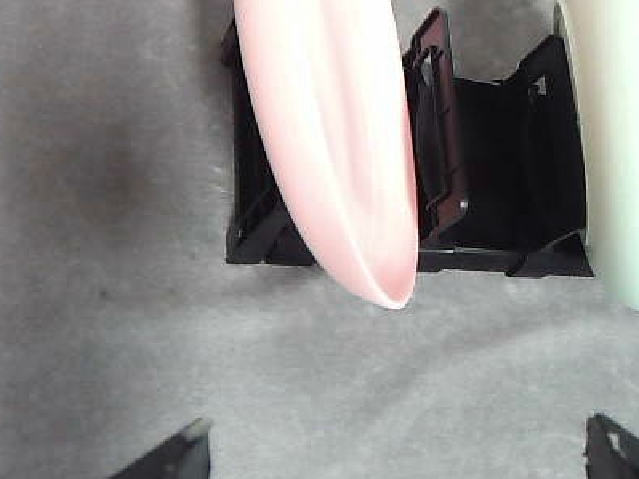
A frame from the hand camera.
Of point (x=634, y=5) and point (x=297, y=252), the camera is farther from point (x=297, y=252).
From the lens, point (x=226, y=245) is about thirty-six centimetres away.
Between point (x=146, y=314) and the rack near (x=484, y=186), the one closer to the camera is point (x=146, y=314).
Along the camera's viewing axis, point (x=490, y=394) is thirty-eight centimetres out.
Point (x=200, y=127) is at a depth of thirty-seven centimetres.
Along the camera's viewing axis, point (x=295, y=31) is twenty-two centimetres out.
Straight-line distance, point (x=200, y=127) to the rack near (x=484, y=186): sixteen centimetres.
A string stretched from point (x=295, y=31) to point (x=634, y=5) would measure fourteen centimetres.
